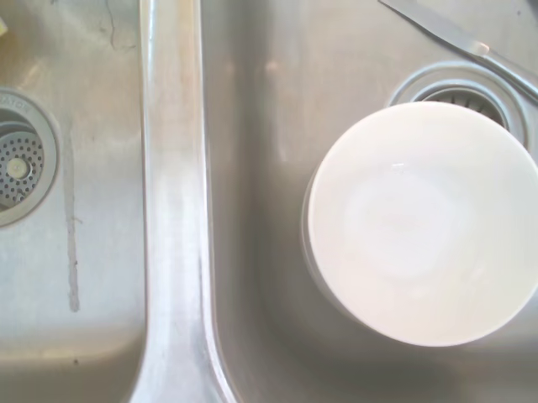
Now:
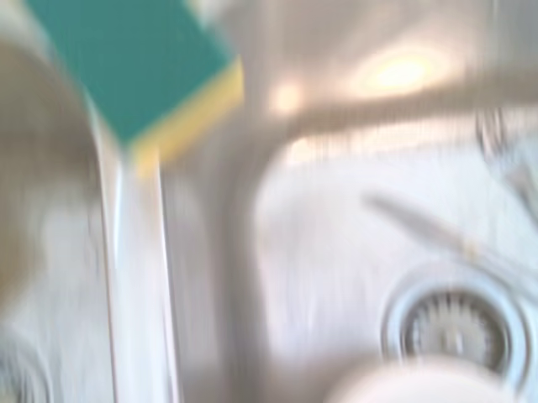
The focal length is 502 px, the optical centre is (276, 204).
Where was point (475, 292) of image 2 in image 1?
[479, 96]
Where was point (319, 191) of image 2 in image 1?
out of view
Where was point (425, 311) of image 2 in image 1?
hidden
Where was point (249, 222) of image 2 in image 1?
[264, 11]
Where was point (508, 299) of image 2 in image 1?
[509, 104]
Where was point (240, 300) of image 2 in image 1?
[250, 85]
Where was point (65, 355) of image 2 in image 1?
[78, 122]
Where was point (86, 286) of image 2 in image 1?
[100, 59]
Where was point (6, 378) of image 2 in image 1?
[18, 140]
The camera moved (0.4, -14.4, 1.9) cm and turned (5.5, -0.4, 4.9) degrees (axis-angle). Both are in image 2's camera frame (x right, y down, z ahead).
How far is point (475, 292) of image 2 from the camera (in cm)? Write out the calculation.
Match in image 1: (479, 96)
Lens distortion: small
Without the rotation = (479, 96) rotated by (-5.5, 0.4, -4.9) degrees = (472, 129)
Parallax in y = 129 - 292 = -163 px
Pixels from centre = 129 - 204 = -75 px
Depth = (focal length * move down - pixels from centre * move ahead) / parallax = (502 * (-14.4) - (-75) * 1.9) / (-163) = (-7228.8 - (-142.5)) / (-163) = -7086.3 / (-163) = 43.5 cm
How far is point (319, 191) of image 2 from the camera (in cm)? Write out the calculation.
Match in image 1: out of view, so can't triangulate
Depth by eye ~ 45.3 cm
